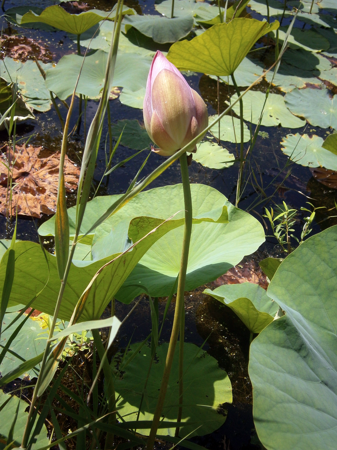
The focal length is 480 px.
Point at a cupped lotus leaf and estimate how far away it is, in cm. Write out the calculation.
Position in the image: (81, 272)
Endpoints: (0, 295), (224, 212)
Apparent span = sqrt((224 - 0)**2 + (295 - 212)**2) = 239 px
True span ~ 28.9 cm
Distance = focal length * true span / apparent span = 480 * 28.9 / 239 = 58.0 cm
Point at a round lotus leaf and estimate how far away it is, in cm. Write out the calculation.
Position in the image: (195, 390)
Endpoints: (114, 382), (231, 397)
Apparent span = sqrt((231 - 114)**2 + (397 - 382)**2) = 118 px
True span ~ 19.6 cm
Distance = focal length * true span / apparent span = 480 * 19.6 / 118 = 79.7 cm
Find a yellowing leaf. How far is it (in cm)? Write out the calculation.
Position in the image: (219, 46)
Endpoints: (174, 64), (278, 23)
Apparent span = sqrt((278 - 174)**2 + (64 - 23)**2) = 112 px
True span ~ 23.6 cm
Distance = focal length * true span / apparent span = 480 * 23.6 / 112 = 101.1 cm
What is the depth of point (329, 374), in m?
0.604
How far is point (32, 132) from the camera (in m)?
1.318
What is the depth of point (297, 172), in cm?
134.6
